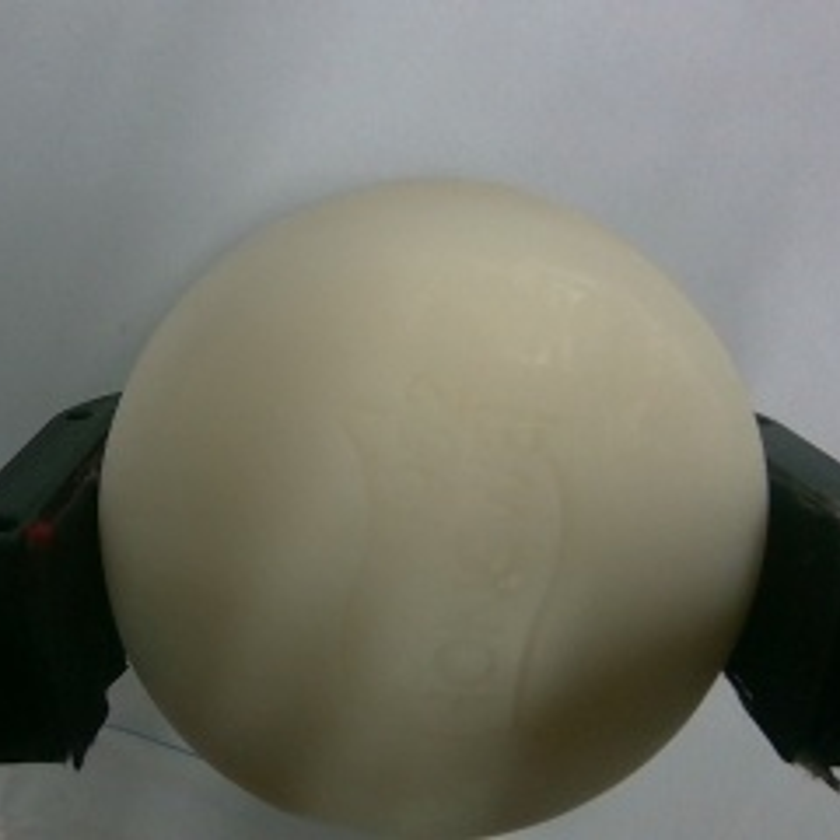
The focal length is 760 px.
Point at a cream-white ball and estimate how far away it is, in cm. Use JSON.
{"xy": [435, 505], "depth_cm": 6.9}
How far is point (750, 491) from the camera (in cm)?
7.6
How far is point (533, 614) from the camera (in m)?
0.071
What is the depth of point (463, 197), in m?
0.074
